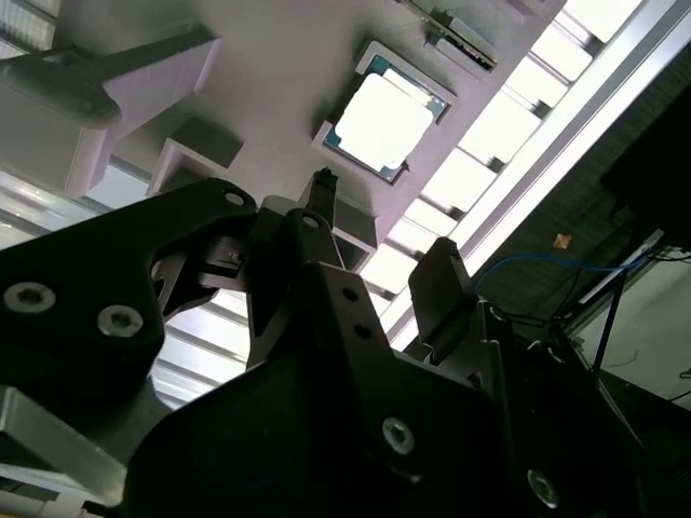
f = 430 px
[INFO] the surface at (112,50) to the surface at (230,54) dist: 6.3 cm
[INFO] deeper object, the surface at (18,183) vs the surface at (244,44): The surface at (18,183)
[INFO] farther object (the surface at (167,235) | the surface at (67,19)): The surface at (67,19)
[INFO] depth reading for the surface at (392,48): 22.4 cm
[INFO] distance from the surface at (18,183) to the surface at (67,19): 11.2 cm
